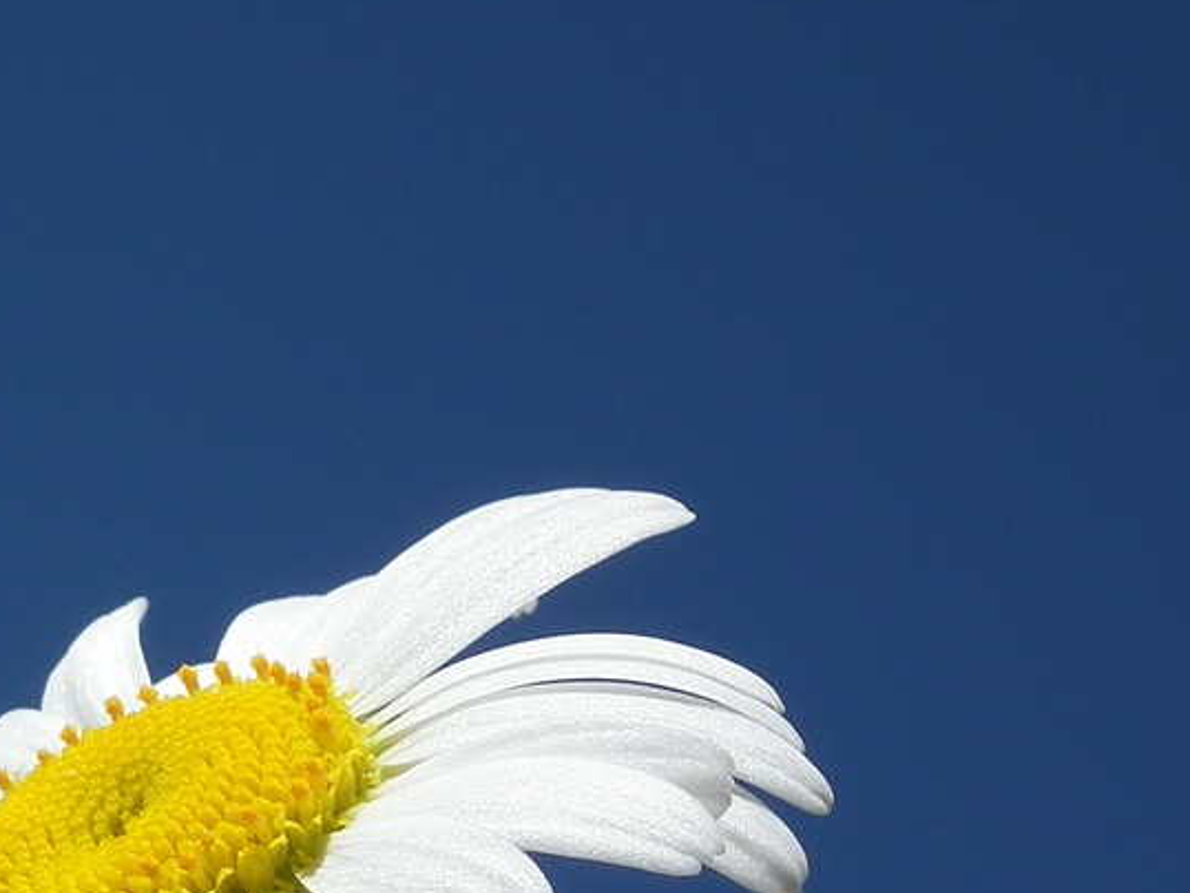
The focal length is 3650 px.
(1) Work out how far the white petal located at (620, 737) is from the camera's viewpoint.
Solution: The depth is 109 mm.
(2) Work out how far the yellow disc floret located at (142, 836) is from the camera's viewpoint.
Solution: The depth is 114 mm.
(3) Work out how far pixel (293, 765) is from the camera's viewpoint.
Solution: The depth is 115 mm.
